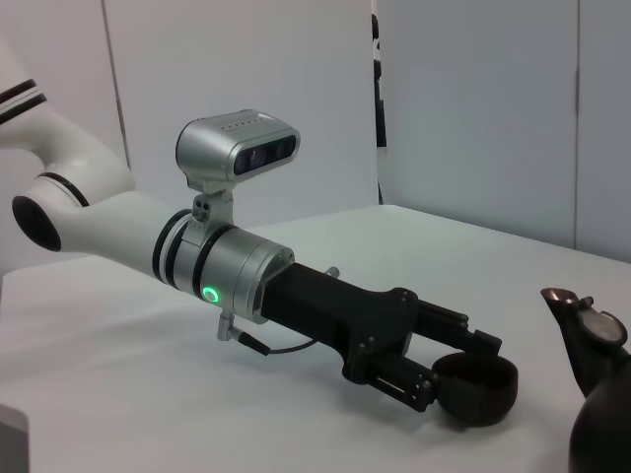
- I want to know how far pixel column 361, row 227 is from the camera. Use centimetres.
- around 88.2 cm
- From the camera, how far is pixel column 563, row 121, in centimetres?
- around 67.7 cm
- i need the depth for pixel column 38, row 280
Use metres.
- around 0.724 m
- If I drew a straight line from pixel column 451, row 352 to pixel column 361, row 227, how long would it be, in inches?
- around 17.2 in
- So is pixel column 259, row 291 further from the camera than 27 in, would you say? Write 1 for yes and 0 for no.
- 0
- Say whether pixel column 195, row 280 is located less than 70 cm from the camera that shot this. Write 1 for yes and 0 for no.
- 1
